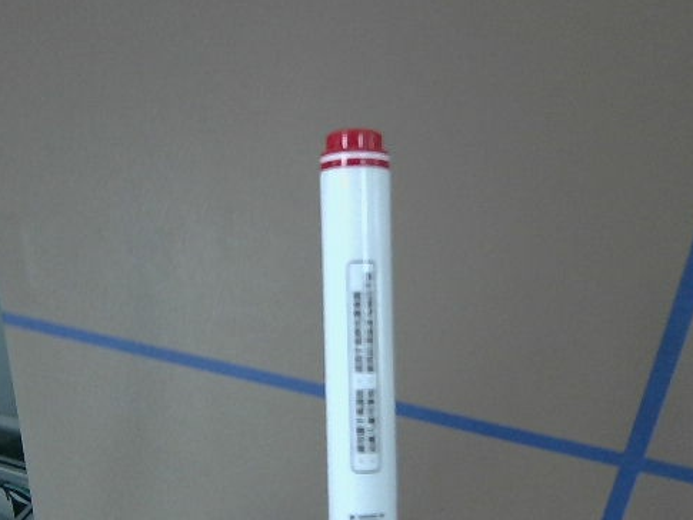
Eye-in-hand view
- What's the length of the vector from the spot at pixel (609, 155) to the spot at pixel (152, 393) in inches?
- About 12.1 inches
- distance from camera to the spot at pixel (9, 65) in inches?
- About 14.1 inches
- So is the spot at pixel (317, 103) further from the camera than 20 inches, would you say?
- Nope
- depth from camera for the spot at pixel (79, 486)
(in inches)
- About 19.1 inches
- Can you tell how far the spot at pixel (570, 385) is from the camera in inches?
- About 13.9 inches
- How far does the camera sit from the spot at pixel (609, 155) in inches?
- About 11.9 inches
